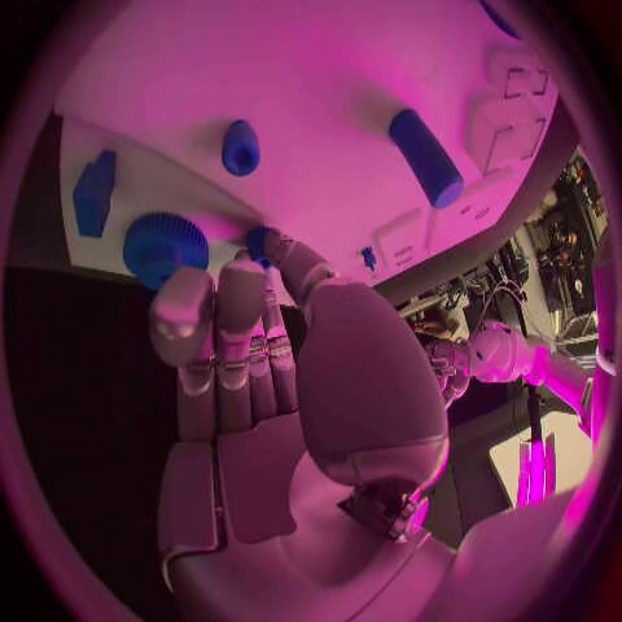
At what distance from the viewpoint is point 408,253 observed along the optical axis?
20.0 centimetres

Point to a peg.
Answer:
[240, 147]

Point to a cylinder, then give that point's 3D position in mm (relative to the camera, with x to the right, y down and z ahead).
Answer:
(425, 157), at (46, -47, 48)

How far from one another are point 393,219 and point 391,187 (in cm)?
4.5

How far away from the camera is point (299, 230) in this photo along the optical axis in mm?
125

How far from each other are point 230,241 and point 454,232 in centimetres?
27.1

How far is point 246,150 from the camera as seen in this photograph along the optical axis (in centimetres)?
4.6

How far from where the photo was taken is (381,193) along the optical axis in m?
0.103

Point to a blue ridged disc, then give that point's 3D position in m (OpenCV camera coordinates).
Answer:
(165, 244), at (-0.082, -0.030, 0.078)

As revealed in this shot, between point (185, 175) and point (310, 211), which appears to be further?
point (310, 211)

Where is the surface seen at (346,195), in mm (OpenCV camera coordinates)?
(25, -58, 99)

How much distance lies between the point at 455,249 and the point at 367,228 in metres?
0.256

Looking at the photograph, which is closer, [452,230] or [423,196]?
[423,196]

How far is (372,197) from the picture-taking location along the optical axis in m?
0.106

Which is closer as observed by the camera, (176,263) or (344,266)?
(176,263)

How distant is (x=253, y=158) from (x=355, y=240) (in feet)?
0.428

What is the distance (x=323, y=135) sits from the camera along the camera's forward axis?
0.060m

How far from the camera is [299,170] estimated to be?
75 mm

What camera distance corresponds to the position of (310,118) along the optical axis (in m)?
0.052

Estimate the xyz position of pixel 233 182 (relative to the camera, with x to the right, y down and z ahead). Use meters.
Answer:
(-0.035, -0.050, 0.072)
